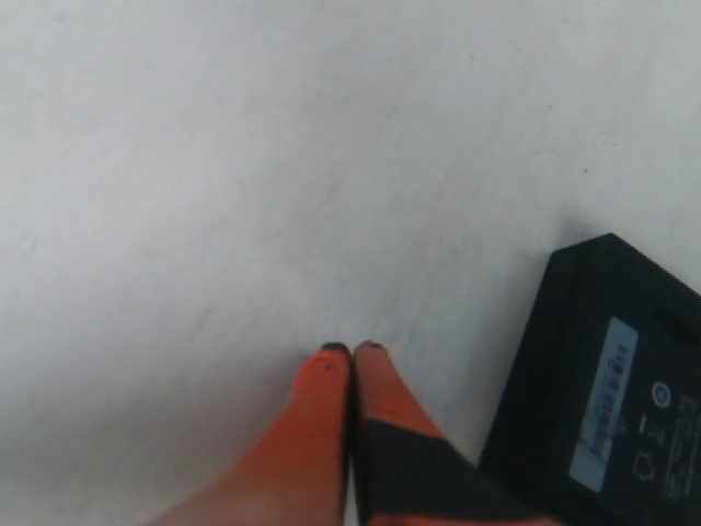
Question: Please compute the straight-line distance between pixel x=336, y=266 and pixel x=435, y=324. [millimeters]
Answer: 32 millimeters

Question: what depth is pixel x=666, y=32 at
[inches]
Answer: 8.5 inches

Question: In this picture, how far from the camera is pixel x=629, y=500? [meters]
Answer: 0.121 meters

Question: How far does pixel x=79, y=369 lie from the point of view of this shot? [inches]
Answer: 4.6 inches

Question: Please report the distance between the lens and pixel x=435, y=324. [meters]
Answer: 0.148 meters

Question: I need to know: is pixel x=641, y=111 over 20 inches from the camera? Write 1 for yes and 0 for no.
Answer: 0

